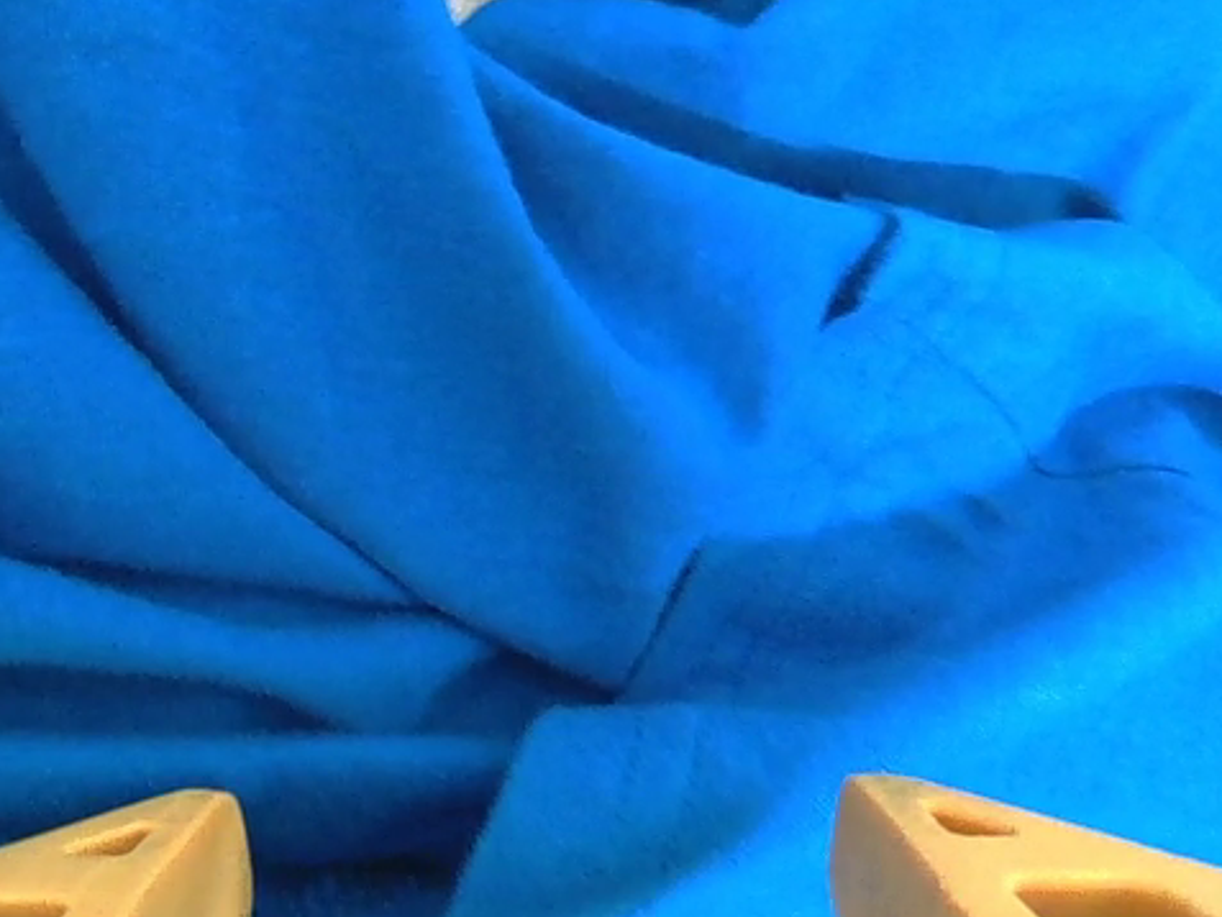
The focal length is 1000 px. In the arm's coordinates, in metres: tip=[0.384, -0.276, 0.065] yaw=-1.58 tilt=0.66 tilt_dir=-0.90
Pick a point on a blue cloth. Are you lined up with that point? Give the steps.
Blue cloth: at (570, 429)
Where the gripper would land if lowered straight down: (444, 765)
Gap right in the picture ≈ 0.013 m
Gap up in the picture ≈ 0.037 m
Picture right, in the arm's axes = (cos(yaw), sin(yaw)) = (cos(-1.58), sin(-1.58)) = (-0.009, -1.000)
Picture up, in the arm's axes = (-sin(yaw), cos(yaw)) = (1.000, -0.009)
Move = gap right × picture right + gap up × picture up = 0.013 × (-0.009, -1.000) + 0.037 × (1.000, -0.009) = (0.037, -0.013) m
New position = tip + move = (0.384, -0.276) + (0.037, -0.013) = (0.421, -0.289) m
Length of the move = √(0.037² + (-0.013)²) = 0.039 m
Lined up (within 0.02 m)? 0.039 ≥ 0.02, so no
